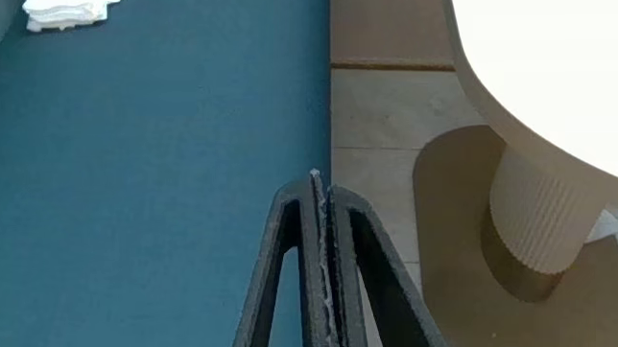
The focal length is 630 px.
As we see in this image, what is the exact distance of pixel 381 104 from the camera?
62.37 inches

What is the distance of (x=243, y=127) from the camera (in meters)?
0.831

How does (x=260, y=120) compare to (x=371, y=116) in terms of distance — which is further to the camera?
(x=371, y=116)

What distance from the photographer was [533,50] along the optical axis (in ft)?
1.470

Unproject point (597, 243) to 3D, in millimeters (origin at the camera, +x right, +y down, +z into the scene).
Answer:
(578, 144, 1289)

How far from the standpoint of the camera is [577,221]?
1013mm

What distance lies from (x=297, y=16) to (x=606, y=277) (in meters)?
0.776

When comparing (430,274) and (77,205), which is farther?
(430,274)

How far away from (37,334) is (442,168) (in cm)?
101.6

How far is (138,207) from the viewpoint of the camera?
2.390 feet

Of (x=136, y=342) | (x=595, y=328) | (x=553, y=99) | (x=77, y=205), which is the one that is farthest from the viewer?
(x=595, y=328)

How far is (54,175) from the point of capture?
764 millimetres

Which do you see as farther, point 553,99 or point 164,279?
point 164,279

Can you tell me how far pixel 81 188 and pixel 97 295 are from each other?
0.166 m

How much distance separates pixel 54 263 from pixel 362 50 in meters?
1.187

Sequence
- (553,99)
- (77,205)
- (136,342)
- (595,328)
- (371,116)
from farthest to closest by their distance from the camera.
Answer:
1. (371,116)
2. (595,328)
3. (77,205)
4. (136,342)
5. (553,99)

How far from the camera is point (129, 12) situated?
1031 millimetres

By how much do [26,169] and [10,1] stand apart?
386 mm

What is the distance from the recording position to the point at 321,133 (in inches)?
33.19

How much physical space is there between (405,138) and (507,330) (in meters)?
0.528

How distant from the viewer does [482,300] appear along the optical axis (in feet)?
3.896

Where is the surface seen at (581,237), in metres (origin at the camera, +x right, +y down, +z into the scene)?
(0.445, 0.106, 1.052)

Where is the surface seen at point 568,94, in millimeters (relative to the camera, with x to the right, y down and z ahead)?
(164, -50, 413)
